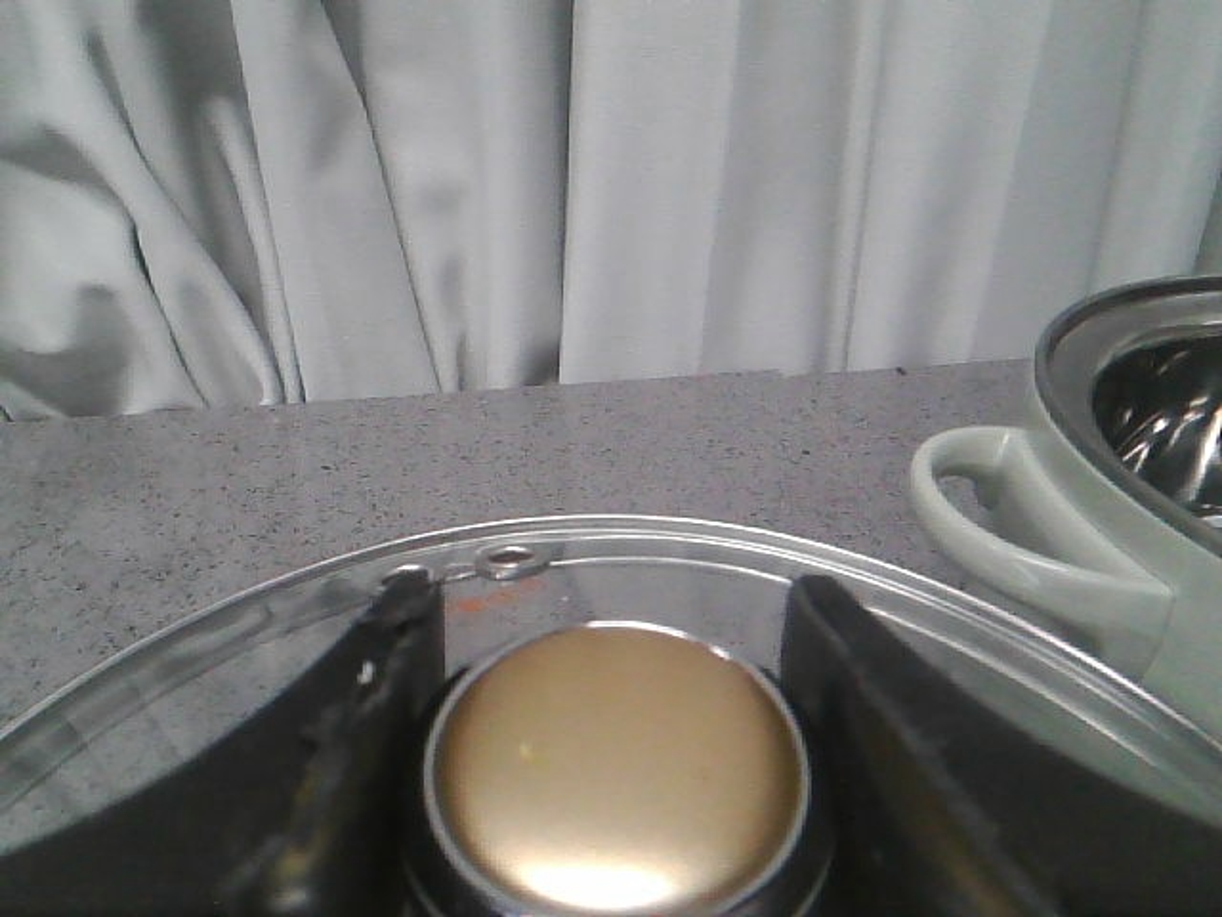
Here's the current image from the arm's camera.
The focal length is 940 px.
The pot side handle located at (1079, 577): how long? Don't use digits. Seven centimetres
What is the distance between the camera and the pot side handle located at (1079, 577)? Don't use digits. Twenty centimetres
